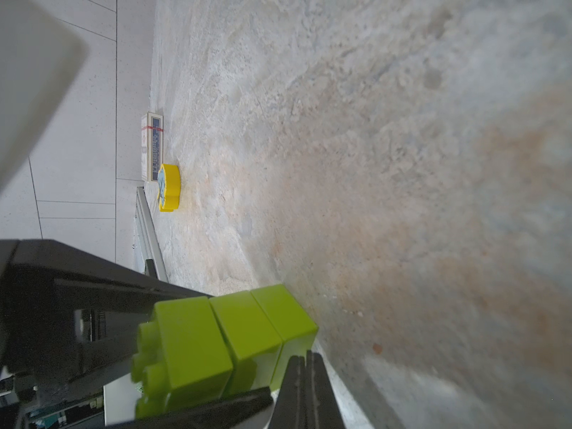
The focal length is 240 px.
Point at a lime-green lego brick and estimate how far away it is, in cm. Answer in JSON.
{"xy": [250, 335], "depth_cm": 9.3}
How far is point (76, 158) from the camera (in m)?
0.47
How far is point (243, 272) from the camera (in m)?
0.17
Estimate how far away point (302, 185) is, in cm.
11.5
